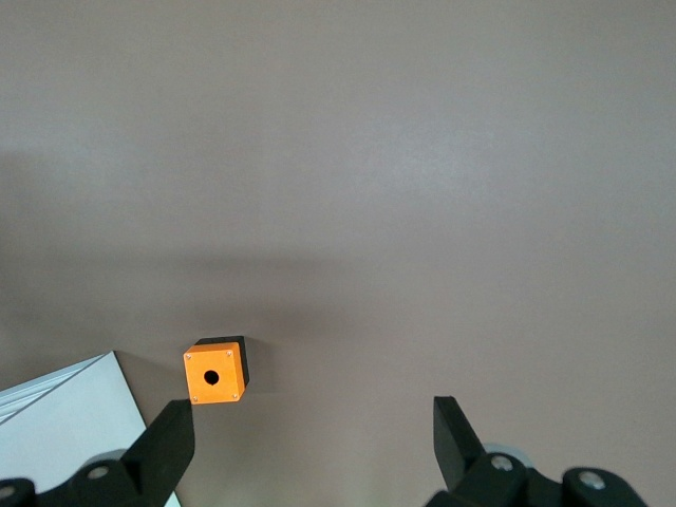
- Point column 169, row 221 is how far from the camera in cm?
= 61
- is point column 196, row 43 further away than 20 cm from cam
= yes
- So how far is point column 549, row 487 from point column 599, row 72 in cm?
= 64
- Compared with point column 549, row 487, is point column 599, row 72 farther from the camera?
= yes
